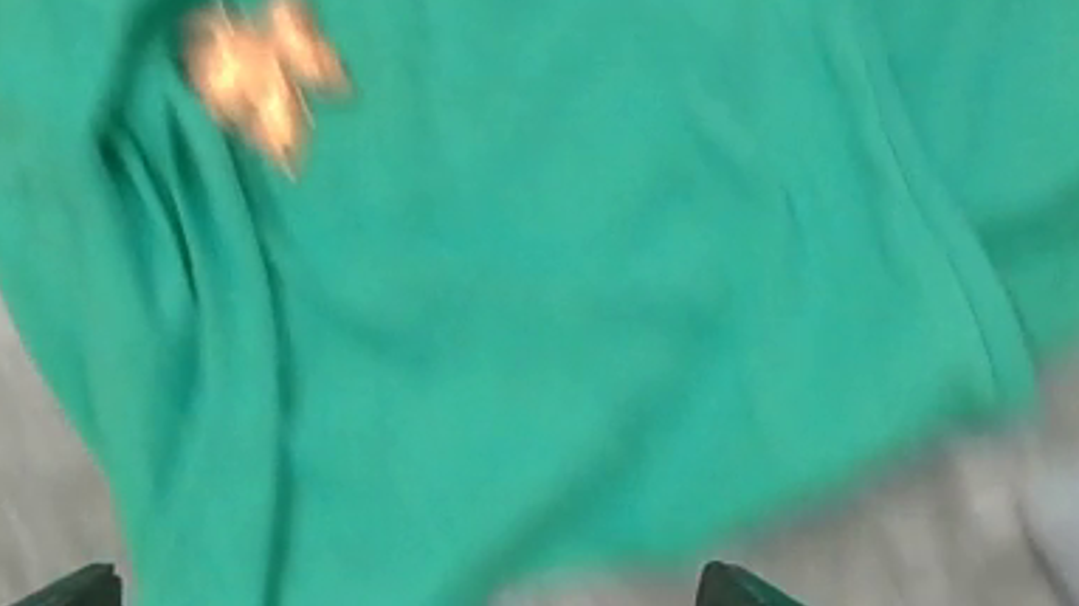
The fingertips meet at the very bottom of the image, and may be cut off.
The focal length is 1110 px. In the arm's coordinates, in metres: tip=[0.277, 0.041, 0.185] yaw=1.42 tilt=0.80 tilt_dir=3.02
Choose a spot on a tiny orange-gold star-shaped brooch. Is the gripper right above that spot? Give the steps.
Tiny orange-gold star-shaped brooch: pixel (252, 66)
Spot straight below the gripper: (456, 471)
Gap right in the image ≈ -0.057 m
Gap up in the image ≈ 0.113 m
Image right, in the arm's axes = (cos(yaw), sin(yaw)) = (cos(1.42), sin(1.42)) = (0.150, 0.989)
Image up, in the arm's axes = (-sin(yaw), cos(yaw)) = (-0.989, 0.150)
Move = gap right × image right + gap up × image up = -0.057 × (0.150, 0.989) + 0.113 × (-0.989, 0.150) = (-0.120, -0.039) m
Goal = tip + move = (0.277, 0.041) + (-0.120, -0.039) = (0.157, 0.002) m
Distance to move = √((-0.120)² + (-0.039)²) = 0.126 m
Lined up (within 0.02 m)? 0.126 ≥ 0.02, so no
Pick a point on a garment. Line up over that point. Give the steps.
Garment: pixel (778, 114)
Spot straight below the gripper: (456, 471)
Gap right in the image ≈ 0.089 m
Gap up in the image ≈ 0.099 m
Image right, in the arm's axes = (cos(yaw), sin(yaw)) = (cos(1.42), sin(1.42)) = (0.150, 0.989)
Image up, in the arm's axes = (-sin(yaw), cos(yaw)) = (-0.989, 0.150)
Move = gap right × image right + gap up × image up = 0.089 × (0.150, 0.989) + 0.099 × (-0.989, 0.150) = (-0.085, 0.103) m
Goal = tip + move = (0.277, 0.041) + (-0.085, 0.103) = (0.192, 0.144) m
Distance to move = √((-0.085)² + 0.103²) = 0.134 m
Lined up to begin with (within 0.02 m)? 0.134 ≥ 0.02, so no
